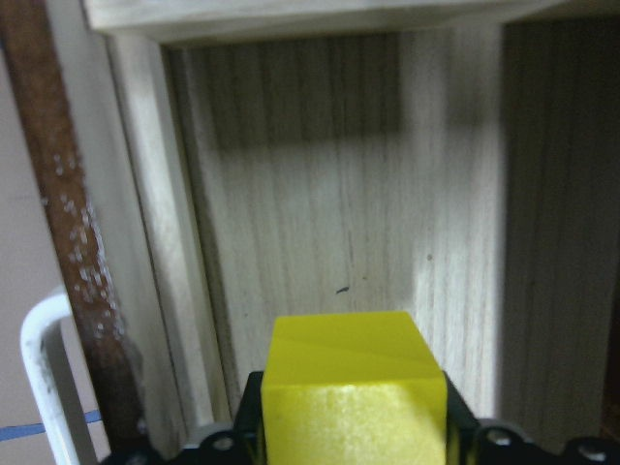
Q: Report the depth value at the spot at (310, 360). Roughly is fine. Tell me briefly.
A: Somewhere near 5 inches.
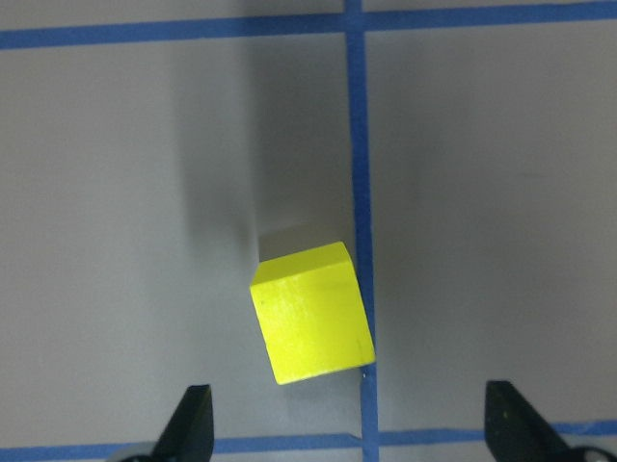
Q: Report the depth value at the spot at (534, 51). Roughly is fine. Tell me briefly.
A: Somewhere near 9 inches.
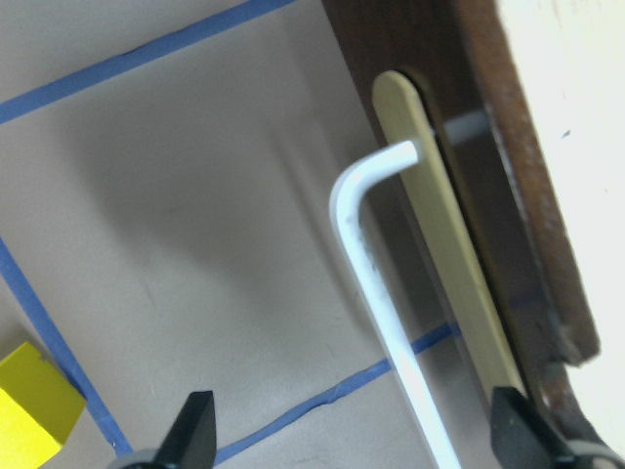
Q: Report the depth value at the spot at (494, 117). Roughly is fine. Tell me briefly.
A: Somewhere near 4 inches.
